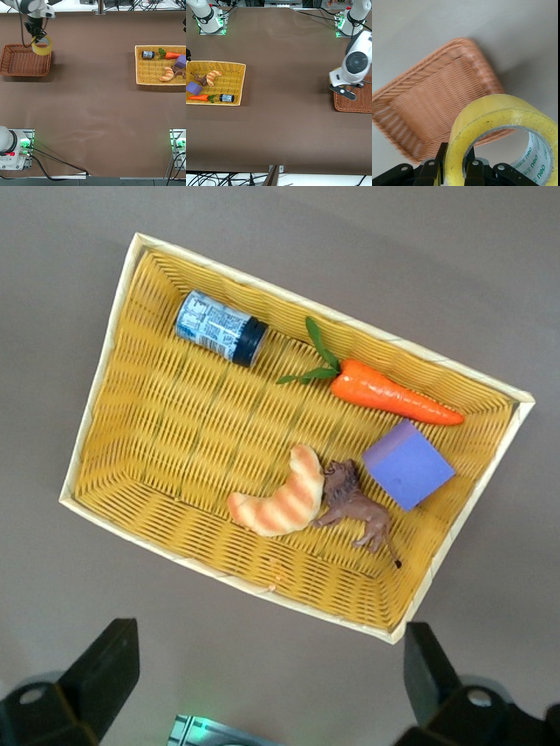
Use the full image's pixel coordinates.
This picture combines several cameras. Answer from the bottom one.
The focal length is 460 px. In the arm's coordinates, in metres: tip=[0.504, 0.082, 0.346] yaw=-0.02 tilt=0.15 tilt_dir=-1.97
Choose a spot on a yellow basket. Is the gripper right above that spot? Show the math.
Yellow basket: at (279, 589)
Going straight down, the gripper lands at: (310, 442)
Error right in the image: about -0.031 m
Error up in the image: about -0.145 m
Image right, in the arm's axes = (cos(yaw), sin(yaw)) = (cos(-0.02), sin(-0.02)) = (1.000, -0.020)
Image up, in the arm's axes = (-sin(yaw), cos(yaw)) = (0.020, 1.000)
Move = error right * image right + error up * image up = -0.031 * (1.000, -0.020) + (-0.145) * (0.020, 1.000) = (-0.034, -0.144) m
Goal = tip + move = (0.504, 0.082) + (-0.034, -0.144) = (0.470, -0.062) m
Length of the move = sqrt((-0.034)^2 + (-0.144)^2) = 0.148 m
Lined up (within 0.02 m)? 0.148 >= 0.02, so no
